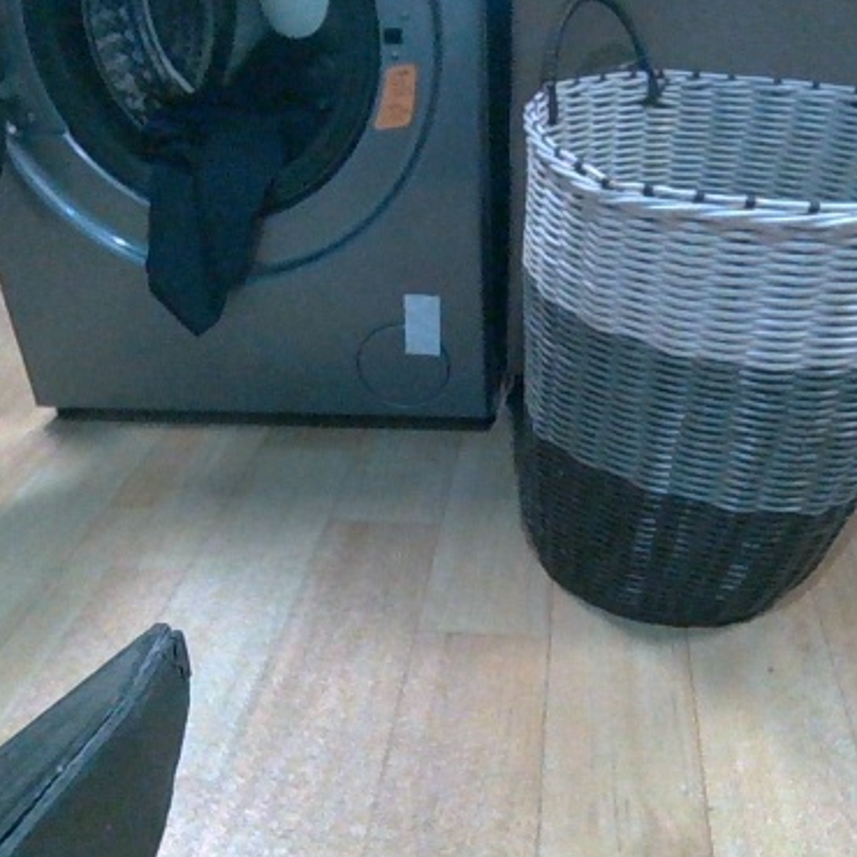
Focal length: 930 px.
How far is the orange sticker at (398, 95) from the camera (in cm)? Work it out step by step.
True size: about 6.3 cm
Edges: (392, 129), (405, 65)
Size in pixels = sqrt((405 - 392)^2 + (129 - 65)^2) = 65 px
Depth = focal length * true size / size in pixels = 930 * 6.3 / 65 = 90.1 cm
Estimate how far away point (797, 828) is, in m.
0.698
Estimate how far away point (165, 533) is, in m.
1.025
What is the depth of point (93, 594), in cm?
94.3
